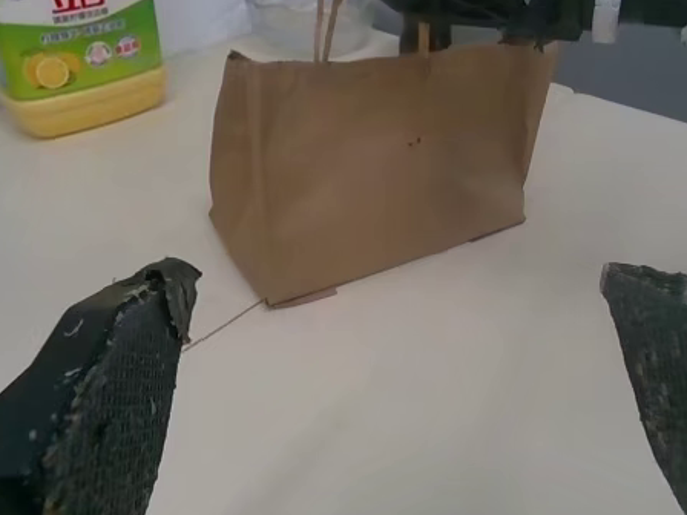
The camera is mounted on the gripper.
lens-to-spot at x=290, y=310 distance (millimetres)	370
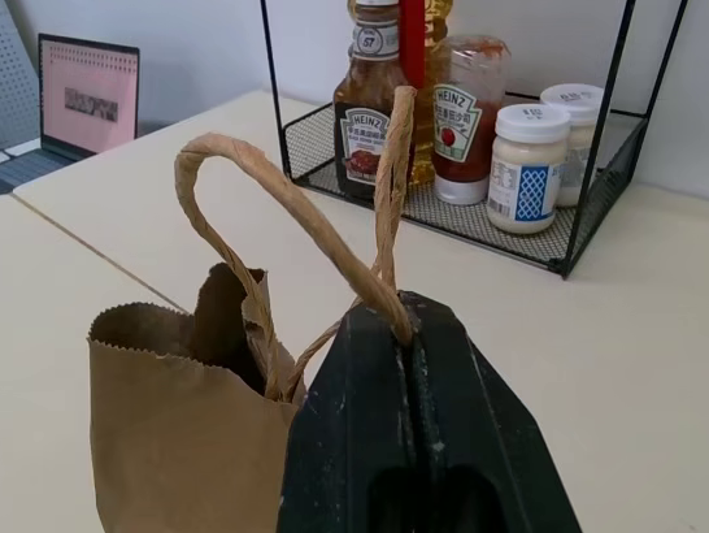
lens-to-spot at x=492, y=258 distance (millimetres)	437
